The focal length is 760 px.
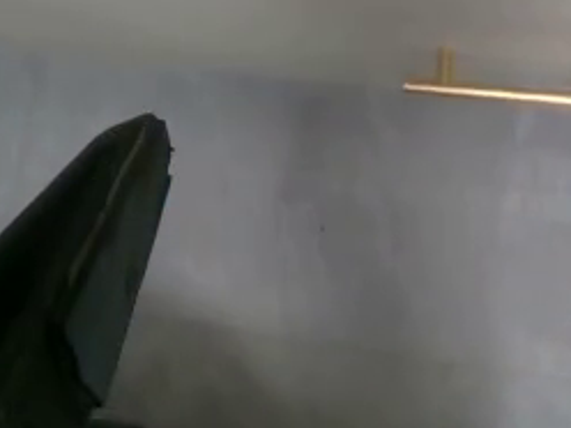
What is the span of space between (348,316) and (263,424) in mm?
130

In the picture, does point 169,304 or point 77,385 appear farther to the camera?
point 169,304

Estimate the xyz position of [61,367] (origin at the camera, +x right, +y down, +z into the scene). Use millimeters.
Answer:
(-24, 17, 89)

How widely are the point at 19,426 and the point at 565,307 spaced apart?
0.638m

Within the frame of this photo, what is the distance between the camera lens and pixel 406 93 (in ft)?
2.353

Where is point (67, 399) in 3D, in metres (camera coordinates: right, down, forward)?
(-0.024, 0.021, 0.090)

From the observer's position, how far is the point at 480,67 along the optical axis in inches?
20.99

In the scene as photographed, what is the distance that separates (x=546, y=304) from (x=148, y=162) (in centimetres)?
60.2

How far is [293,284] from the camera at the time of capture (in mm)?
720

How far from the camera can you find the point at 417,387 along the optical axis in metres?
0.687

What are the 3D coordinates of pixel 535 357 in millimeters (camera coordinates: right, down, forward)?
(222, 128, 653)

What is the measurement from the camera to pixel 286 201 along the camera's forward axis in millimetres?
736

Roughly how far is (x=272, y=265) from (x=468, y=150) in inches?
8.45

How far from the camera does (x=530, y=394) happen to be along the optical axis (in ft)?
2.145

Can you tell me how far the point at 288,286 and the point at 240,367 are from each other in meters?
0.090

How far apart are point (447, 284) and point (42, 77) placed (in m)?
0.482

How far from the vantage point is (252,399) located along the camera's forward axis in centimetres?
73.1

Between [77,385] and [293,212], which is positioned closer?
[77,385]

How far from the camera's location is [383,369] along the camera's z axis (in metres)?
0.697

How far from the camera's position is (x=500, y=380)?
26.05 inches
